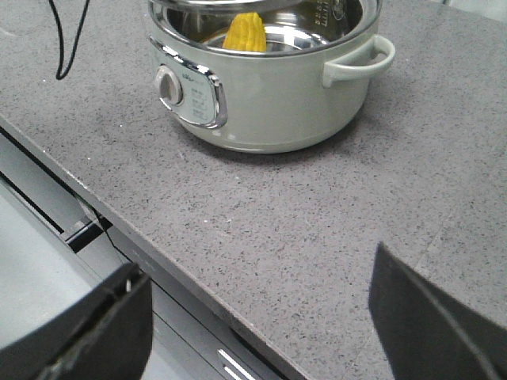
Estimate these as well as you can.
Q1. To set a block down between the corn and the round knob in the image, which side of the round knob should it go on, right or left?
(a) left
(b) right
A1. b

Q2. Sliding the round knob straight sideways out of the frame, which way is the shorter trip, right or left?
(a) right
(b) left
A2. b

